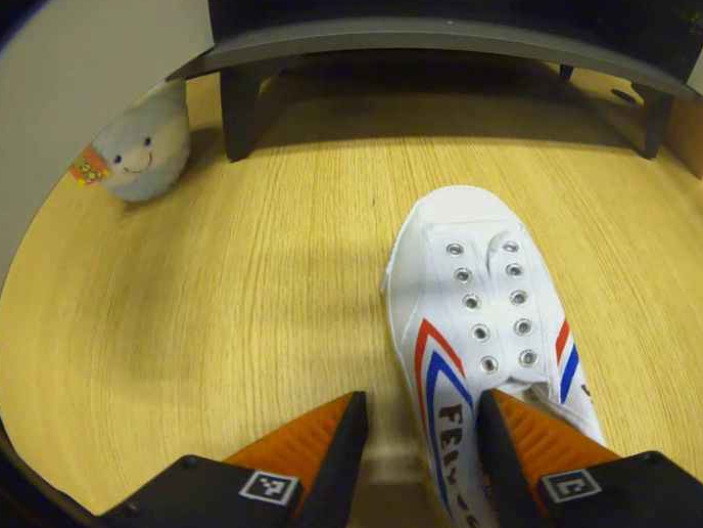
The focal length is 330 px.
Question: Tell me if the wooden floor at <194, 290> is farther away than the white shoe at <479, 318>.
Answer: Yes.

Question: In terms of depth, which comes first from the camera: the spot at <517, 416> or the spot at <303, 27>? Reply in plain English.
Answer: Between the spot at <303, 27> and the spot at <517, 416>, the nearer to the camera turns out to be the spot at <517, 416>.

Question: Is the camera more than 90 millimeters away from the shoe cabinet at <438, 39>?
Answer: Yes.

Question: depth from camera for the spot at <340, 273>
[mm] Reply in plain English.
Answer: The spot at <340, 273> is at a depth of 198 millimeters.

